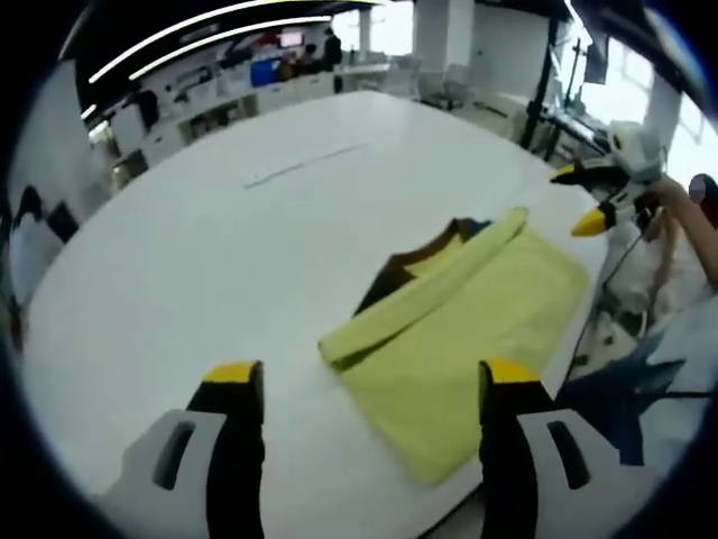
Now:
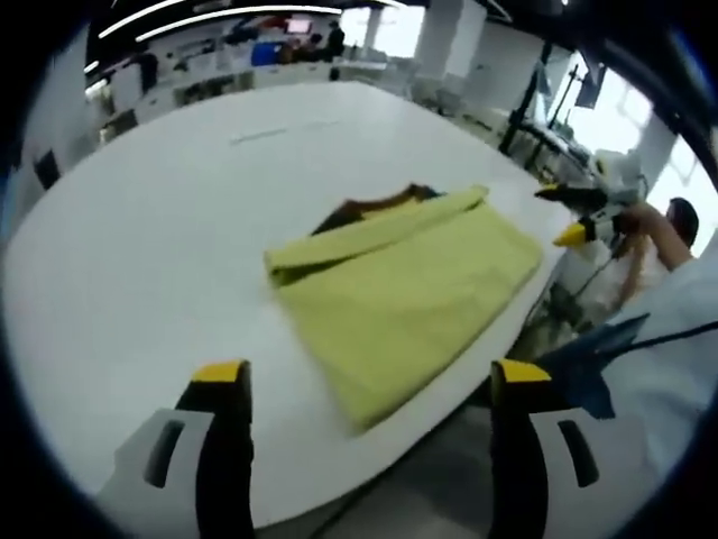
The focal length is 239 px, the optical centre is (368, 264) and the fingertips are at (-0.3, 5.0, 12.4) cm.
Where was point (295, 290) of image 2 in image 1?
[356, 374]
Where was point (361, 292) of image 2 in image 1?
[421, 367]
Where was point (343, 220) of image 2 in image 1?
[390, 281]
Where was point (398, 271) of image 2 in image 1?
[454, 335]
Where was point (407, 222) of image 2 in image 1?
[456, 272]
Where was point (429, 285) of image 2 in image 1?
[485, 344]
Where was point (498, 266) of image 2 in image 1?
[547, 302]
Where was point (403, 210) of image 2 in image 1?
[449, 256]
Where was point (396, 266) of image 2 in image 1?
[452, 330]
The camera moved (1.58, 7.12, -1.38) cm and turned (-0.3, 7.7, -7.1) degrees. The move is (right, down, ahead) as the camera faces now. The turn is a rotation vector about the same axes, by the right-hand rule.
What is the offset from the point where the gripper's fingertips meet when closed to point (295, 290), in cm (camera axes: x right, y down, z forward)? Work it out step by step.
Match in image 1: (356, 374)
Lens distortion: too large to triangulate
Depth ≈ 21.2 cm
Right of the camera ≈ -6.7 cm
Down from the camera ≈ 2.4 cm
Offset = (right, down, depth) - fingertips = (-6.7, 2.4, 21.2) - (-0.3, 5.0, 12.4) = (-6.4, -2.6, 8.8) cm
Would closing now pinch that exact spot? no
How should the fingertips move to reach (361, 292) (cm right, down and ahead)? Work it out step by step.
Match in image 1: (421, 367)
Lens distortion: too large to triangulate
Depth ≈ 22.2 cm
Right of the camera = (x - centre x) × depth / focal length = (361 - 368) × 22.2 / 239 = -0.7 cm
Down from the camera = (y - centre y) × depth / focal length = (292 - 264) × 22.2 / 239 = 2.6 cm
Offset = (right, down, depth) - fingertips = (-0.7, 2.6, 22.2) - (-0.3, 5.0, 12.4) = (-0.4, -2.4, 9.8) cm
Would closing now pinch that exact spot? no
